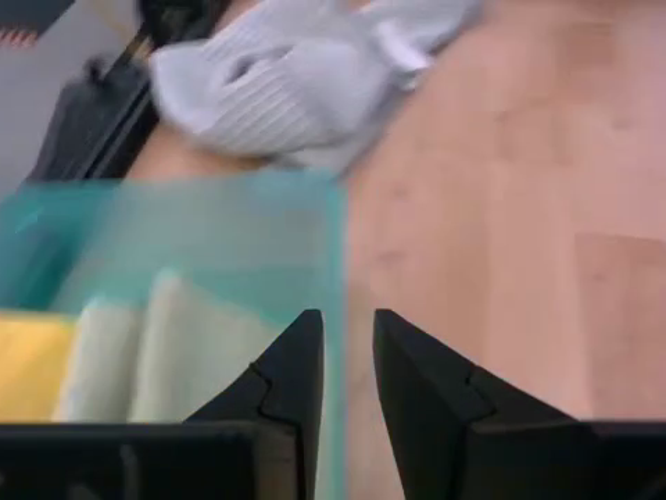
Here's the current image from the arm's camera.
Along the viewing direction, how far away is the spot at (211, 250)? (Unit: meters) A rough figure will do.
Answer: 0.28m
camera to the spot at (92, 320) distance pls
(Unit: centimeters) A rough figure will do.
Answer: 16cm
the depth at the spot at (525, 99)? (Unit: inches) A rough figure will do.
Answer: 13in
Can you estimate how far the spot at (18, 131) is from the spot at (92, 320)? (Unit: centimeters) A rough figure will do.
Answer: 195cm
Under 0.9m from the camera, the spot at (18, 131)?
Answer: no
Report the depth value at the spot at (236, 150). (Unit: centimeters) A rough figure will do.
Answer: 30cm
